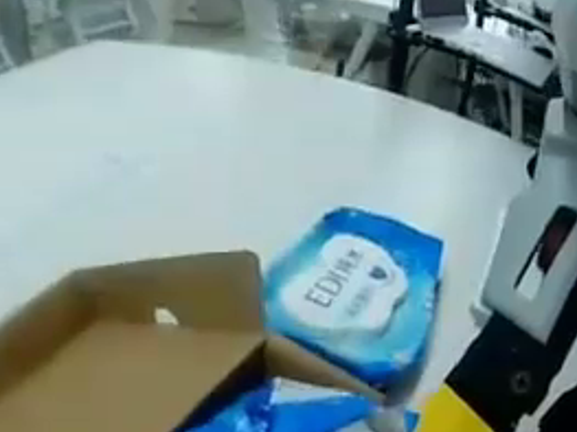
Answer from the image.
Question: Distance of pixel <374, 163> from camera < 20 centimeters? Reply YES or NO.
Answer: NO

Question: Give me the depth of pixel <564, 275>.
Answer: Pixel <564, 275> sits about 0.100 meters away.

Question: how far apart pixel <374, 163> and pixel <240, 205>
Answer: Estimated: 0.193 meters.

